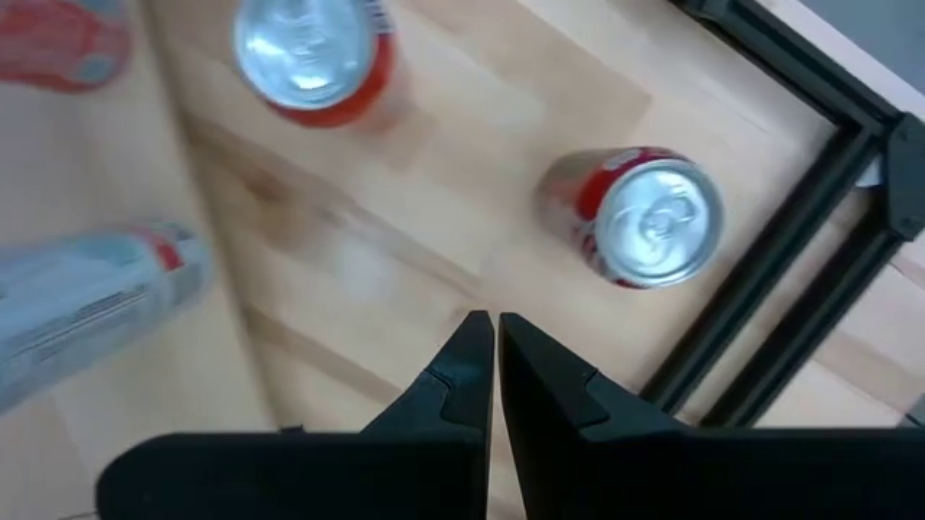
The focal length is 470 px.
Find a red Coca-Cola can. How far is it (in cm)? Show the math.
Location: (630, 204)
Opposite edges: (626, 149), (637, 287)
Span in pixels = √((637 - 626)² + (287 - 149)²) = 138 px
True span ≈ 6.1 cm
Depth = focal length · true span / span in pixels = 470 · 6.1 / 138 = 20.8 cm
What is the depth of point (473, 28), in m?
0.296
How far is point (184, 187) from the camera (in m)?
0.267
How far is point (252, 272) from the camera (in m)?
0.326
